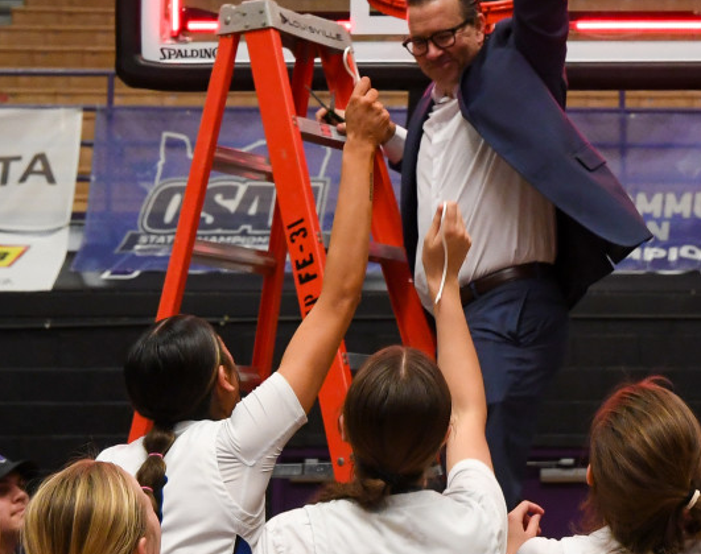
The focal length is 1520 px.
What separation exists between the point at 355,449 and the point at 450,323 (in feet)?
1.63

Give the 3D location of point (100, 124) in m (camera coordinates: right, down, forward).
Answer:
(-1.56, -0.96, 9.70)

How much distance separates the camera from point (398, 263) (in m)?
4.06

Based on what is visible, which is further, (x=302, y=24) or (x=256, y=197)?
(x=256, y=197)

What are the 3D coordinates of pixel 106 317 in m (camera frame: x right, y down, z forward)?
(-1.45, 0.24, 9.19)

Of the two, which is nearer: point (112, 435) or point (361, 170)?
point (361, 170)

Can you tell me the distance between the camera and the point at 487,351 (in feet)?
12.8

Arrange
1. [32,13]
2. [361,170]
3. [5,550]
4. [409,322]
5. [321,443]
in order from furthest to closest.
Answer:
[32,13] > [321,443] > [5,550] > [409,322] > [361,170]

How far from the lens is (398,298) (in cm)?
408

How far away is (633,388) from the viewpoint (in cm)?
279

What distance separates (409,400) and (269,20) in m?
1.74

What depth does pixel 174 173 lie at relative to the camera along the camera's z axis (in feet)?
31.6

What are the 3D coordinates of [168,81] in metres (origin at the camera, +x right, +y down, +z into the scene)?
(-0.60, -0.65, 5.11)

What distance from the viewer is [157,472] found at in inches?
123

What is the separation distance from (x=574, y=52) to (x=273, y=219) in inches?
48.3

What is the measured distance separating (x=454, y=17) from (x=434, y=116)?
296 millimetres

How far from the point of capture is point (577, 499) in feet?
28.5

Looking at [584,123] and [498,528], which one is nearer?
[498,528]

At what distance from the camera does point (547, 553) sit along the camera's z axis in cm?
276

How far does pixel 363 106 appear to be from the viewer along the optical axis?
3.40 meters

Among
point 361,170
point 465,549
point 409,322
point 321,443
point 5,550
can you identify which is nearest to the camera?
point 465,549

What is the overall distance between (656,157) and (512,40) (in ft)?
18.3

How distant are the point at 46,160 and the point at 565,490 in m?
3.89
